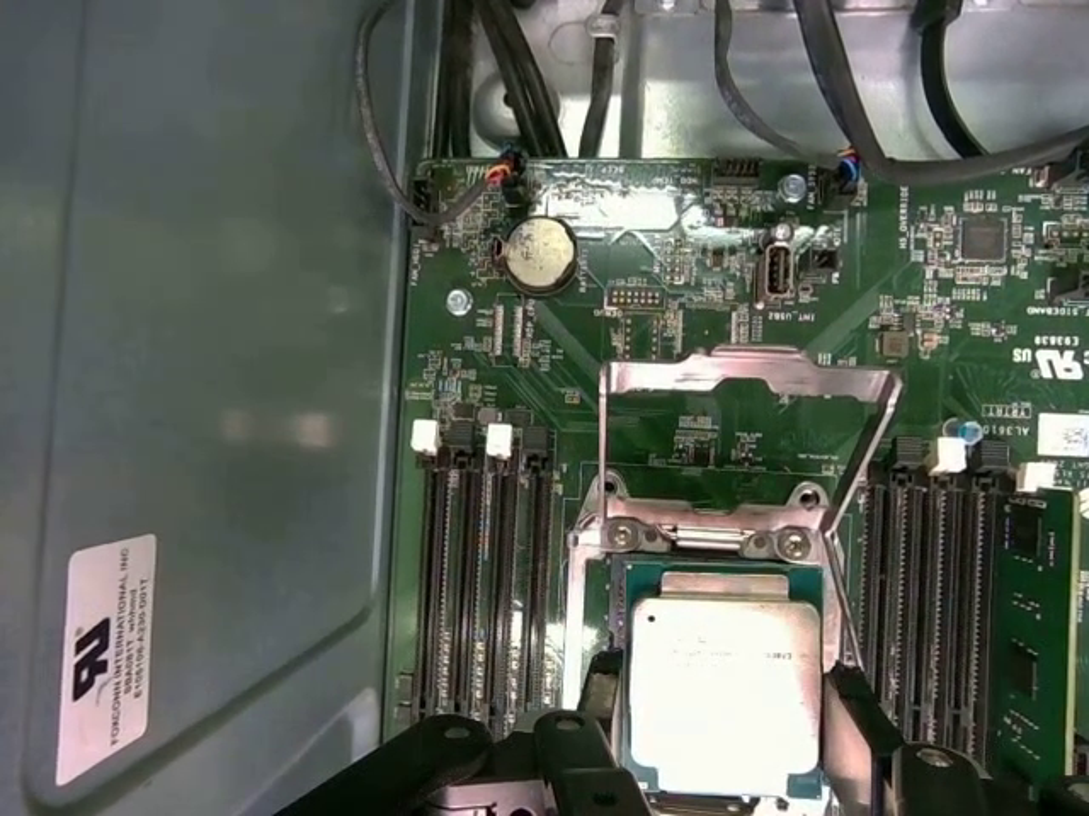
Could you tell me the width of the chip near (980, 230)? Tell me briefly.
0.5 inches
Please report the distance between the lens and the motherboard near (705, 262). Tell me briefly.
About 7.5 inches from the camera.
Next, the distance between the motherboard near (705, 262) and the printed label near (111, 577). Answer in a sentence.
They're about 6.3 inches apart.
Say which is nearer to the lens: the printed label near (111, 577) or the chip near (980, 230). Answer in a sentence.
The printed label is closest.
